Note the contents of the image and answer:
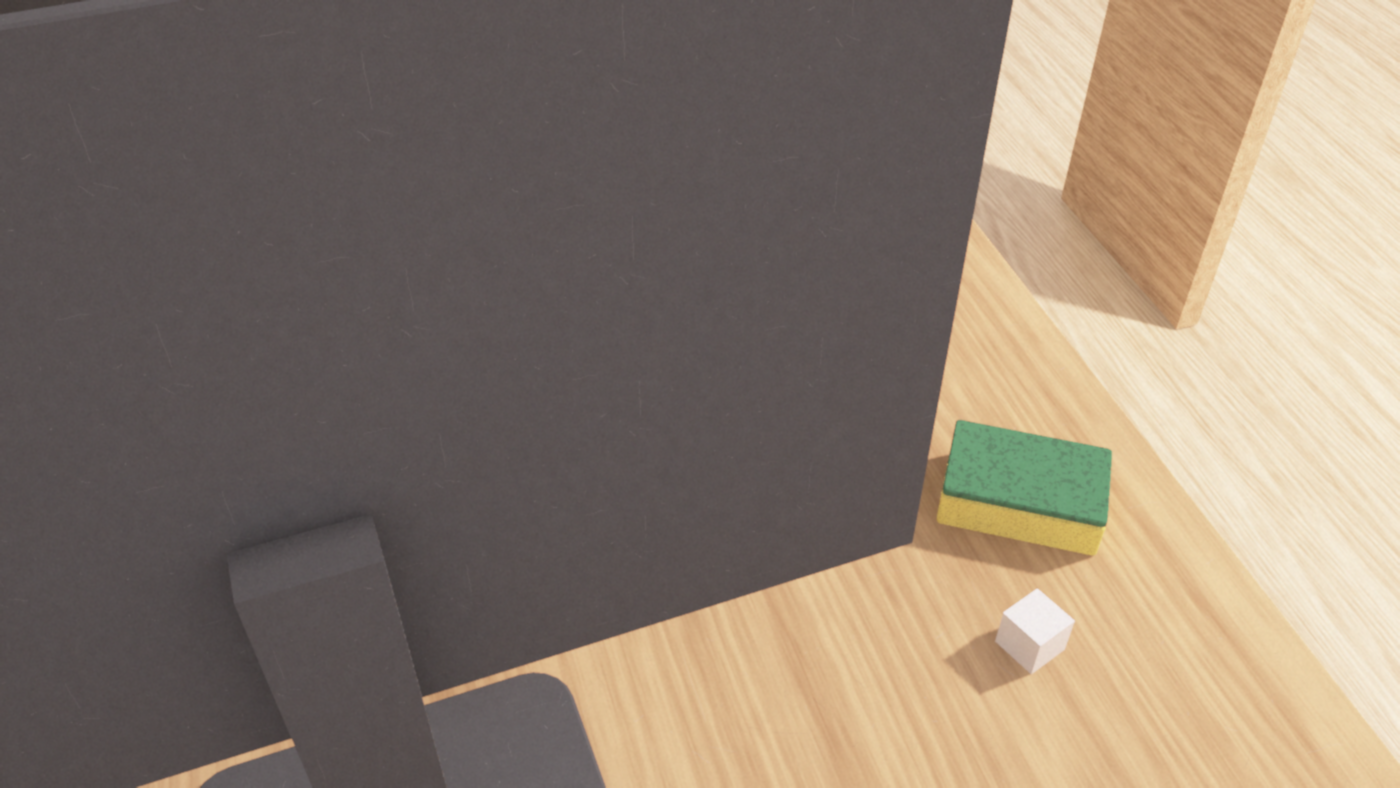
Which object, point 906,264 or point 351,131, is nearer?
point 351,131

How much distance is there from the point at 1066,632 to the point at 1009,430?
15.8 centimetres

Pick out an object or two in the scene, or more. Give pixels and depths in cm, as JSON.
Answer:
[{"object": "cube", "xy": [1034, 631], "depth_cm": 75.6}]

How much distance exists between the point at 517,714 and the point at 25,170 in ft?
1.520

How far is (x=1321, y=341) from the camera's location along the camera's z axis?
2.070 m

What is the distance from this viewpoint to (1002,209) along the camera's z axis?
7.640ft

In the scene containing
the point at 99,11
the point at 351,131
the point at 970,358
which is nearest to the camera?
the point at 99,11

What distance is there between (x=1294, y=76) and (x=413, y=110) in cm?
270.6

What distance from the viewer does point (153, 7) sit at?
34.1 cm

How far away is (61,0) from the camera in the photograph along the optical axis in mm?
1059

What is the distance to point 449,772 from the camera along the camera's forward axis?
2.336 ft

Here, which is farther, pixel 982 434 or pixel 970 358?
pixel 970 358

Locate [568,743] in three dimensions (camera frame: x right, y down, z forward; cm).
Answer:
(-7.5, 20.0, 72.5)

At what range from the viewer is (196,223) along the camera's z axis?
1.270 feet

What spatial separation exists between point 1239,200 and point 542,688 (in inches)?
61.09

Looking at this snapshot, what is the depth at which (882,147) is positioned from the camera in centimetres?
46.8

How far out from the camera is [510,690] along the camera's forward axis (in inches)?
29.53

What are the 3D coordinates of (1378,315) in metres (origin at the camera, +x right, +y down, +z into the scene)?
(1.133, -0.131, 2.116)
